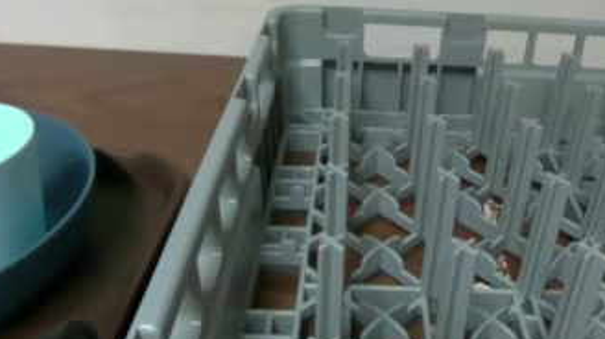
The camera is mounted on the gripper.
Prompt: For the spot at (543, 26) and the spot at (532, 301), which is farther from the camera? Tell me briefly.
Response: Farther: the spot at (543, 26)

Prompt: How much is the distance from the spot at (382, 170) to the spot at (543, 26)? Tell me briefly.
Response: Roughly 0.163 metres in a straight line.

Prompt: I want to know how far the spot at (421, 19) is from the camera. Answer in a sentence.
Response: It's 0.434 metres away.

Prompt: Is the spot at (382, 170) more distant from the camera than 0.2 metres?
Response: yep

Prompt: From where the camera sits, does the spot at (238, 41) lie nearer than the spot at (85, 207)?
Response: nope

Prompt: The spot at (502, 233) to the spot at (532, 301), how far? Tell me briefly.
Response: 0.055 metres

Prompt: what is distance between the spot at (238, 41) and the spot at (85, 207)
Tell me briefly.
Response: Straight line: 0.319 metres.

